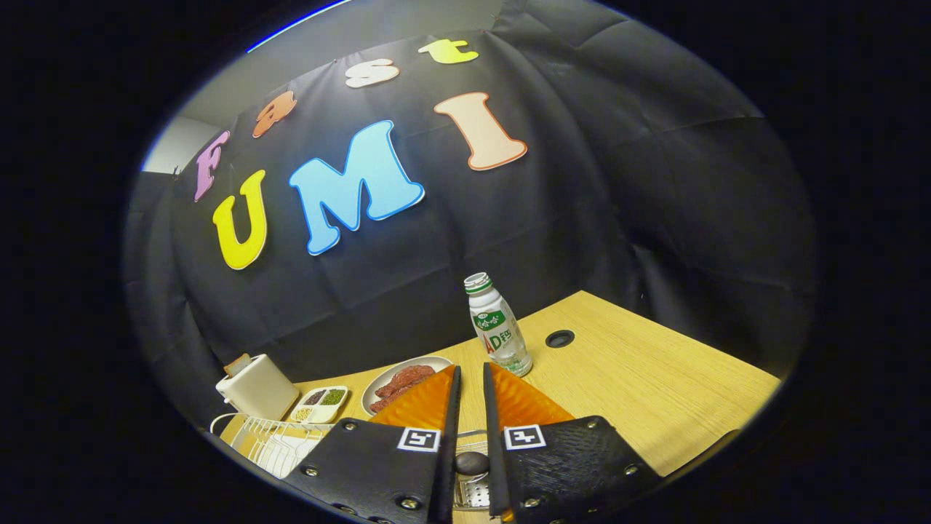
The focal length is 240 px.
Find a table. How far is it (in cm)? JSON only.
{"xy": [640, 386], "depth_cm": 21.5}
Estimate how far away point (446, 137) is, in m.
0.523
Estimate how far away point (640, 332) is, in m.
0.319
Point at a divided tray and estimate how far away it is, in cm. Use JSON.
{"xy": [321, 404], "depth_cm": 37.9}
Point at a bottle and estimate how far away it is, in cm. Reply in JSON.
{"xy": [498, 325], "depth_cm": 33.1}
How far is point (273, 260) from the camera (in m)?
0.512
